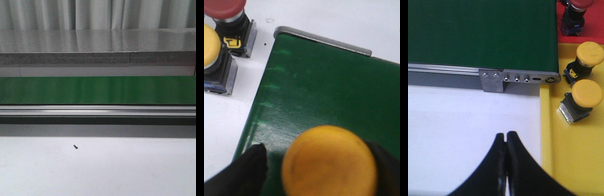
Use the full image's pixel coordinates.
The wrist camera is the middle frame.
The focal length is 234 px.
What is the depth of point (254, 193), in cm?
10.5
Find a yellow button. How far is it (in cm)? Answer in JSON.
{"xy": [329, 174], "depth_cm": 9.5}
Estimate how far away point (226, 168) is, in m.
0.093
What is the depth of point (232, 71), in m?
0.237
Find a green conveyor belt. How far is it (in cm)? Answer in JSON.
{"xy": [359, 95], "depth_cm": 18.3}
